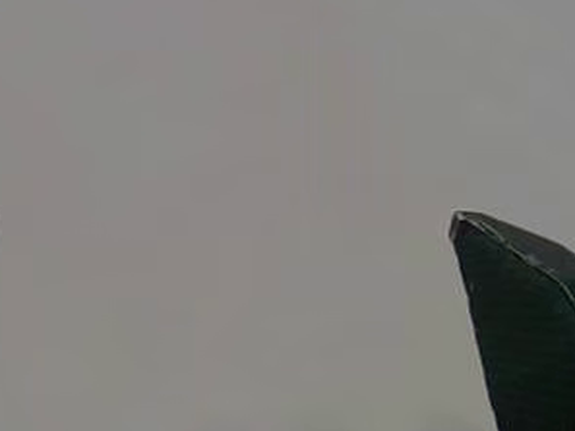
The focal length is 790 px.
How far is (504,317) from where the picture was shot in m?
0.104

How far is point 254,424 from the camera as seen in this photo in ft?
0.789

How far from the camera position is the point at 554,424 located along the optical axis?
0.092 m

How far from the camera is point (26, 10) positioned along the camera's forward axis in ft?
1.399

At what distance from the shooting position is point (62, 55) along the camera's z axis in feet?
1.280
